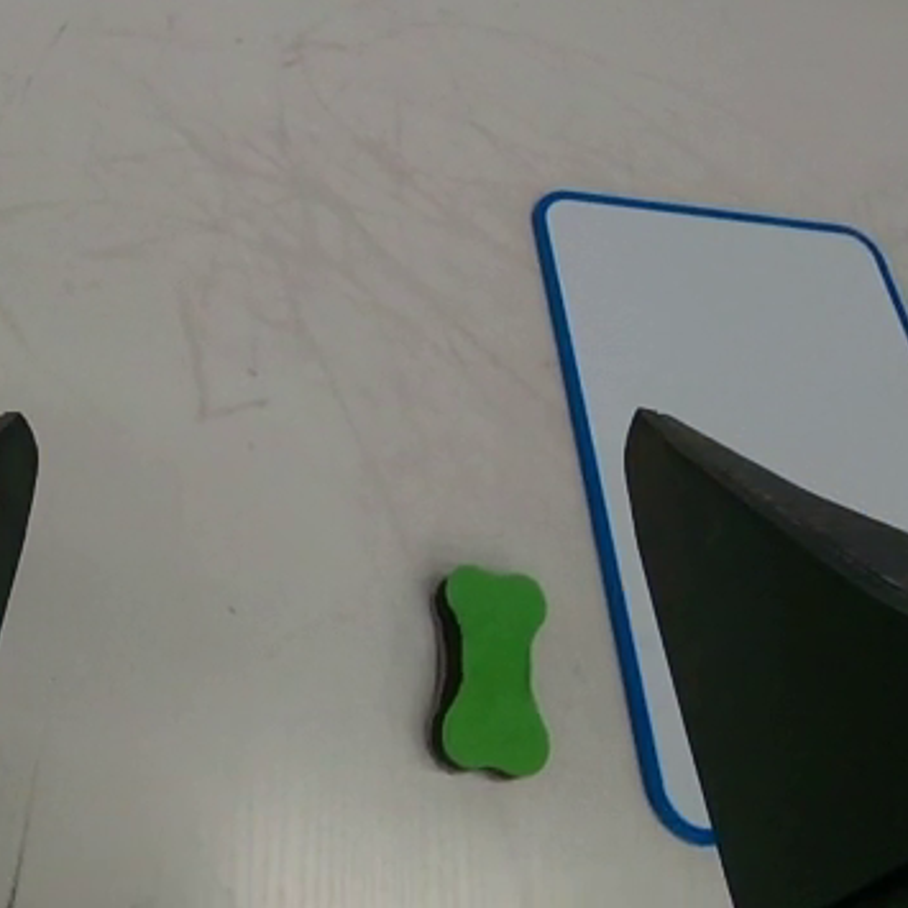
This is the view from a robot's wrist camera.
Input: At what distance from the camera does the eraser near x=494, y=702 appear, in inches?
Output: ~14 in.
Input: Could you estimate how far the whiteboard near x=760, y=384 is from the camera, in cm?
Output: ~47 cm.
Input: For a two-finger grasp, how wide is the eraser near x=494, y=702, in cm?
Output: ~3 cm.
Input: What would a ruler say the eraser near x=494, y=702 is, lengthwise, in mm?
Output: ~69 mm.
